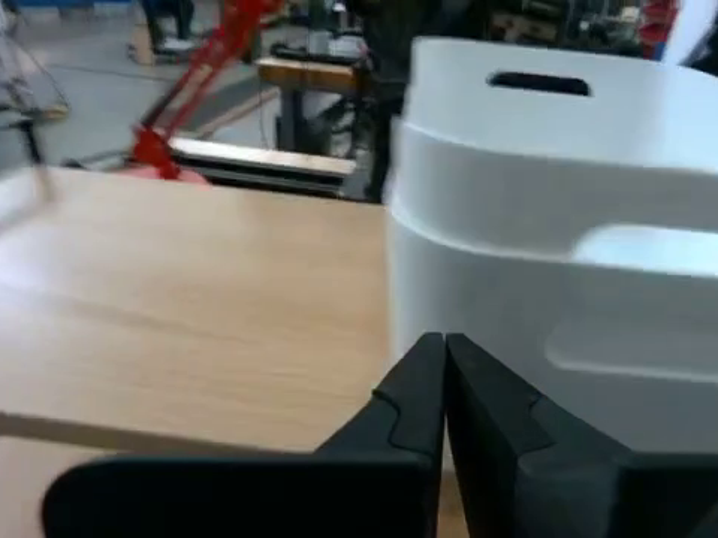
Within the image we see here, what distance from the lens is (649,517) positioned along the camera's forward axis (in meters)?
0.034

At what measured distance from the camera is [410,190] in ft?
0.375

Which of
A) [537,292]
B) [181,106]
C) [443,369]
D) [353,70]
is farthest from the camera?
[353,70]

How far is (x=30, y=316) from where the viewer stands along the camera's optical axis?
204 millimetres

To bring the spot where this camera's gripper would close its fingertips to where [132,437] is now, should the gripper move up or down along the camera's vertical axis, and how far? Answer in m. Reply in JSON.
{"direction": "down", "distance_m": 0.034}

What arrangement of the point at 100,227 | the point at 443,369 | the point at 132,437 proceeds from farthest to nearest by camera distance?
the point at 100,227, the point at 132,437, the point at 443,369

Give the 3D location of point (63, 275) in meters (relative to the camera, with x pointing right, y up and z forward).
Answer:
(-0.131, -0.003, 0.229)

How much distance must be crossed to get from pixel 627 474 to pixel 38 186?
0.352 m

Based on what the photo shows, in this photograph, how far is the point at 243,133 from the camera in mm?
3418

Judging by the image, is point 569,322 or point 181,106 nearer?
point 569,322

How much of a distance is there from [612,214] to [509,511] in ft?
0.222

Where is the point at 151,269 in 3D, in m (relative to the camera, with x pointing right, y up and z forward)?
(-0.096, 0.000, 0.235)

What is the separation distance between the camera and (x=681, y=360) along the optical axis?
0.381 feet

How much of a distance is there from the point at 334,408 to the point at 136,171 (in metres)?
0.549

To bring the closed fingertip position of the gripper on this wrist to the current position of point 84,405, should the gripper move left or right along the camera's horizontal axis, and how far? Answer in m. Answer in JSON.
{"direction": "left", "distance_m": 0.111}

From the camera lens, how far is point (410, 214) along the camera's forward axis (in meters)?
0.116

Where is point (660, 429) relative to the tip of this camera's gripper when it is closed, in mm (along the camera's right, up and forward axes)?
(64, -26, 20)

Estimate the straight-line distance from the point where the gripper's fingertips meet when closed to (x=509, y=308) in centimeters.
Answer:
1.9

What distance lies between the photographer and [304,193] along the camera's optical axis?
2.197ft

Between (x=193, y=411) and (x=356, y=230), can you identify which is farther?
(x=356, y=230)

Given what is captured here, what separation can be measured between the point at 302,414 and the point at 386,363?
0.127 ft

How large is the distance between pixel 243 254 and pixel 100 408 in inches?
4.03

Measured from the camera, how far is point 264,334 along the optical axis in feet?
0.654

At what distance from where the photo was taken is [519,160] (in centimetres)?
9.6

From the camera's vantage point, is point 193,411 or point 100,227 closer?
point 193,411

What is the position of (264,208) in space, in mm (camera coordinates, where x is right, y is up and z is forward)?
(-56, 36, 295)

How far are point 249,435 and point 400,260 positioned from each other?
8.0cm
